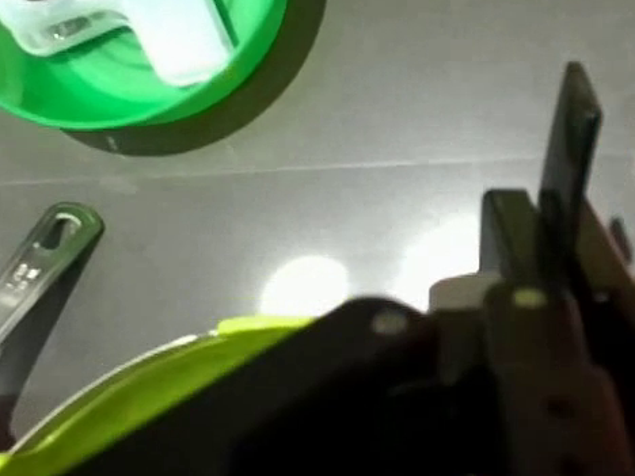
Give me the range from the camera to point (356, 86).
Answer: approximately 0.336 metres
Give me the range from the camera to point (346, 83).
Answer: approximately 0.337 metres
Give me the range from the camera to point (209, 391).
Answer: approximately 0.110 metres
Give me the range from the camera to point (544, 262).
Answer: approximately 0.140 metres
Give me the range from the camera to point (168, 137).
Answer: approximately 0.350 metres
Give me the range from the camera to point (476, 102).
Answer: approximately 0.325 metres
